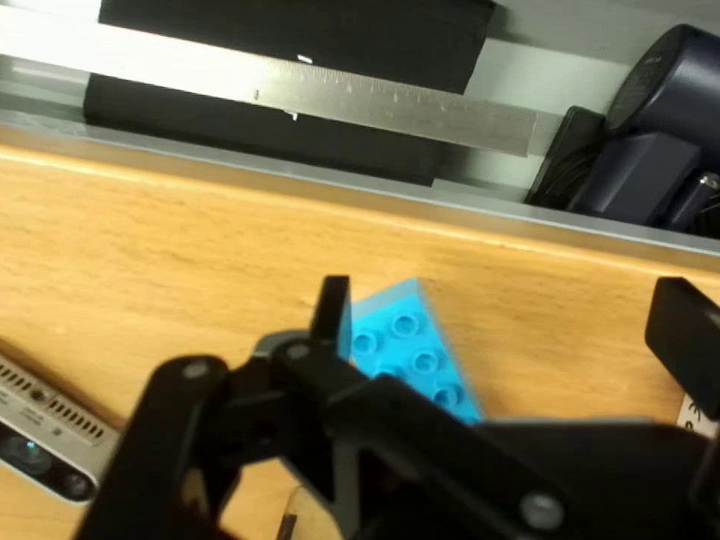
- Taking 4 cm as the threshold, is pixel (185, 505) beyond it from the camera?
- yes
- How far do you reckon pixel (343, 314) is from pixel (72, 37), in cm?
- roughly 25.5 cm
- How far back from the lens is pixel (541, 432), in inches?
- It's 3.6 in away.
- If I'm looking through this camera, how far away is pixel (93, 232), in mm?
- Depth: 218 mm.
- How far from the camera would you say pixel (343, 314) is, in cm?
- Roughly 13.6 cm.
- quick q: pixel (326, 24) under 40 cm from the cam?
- yes
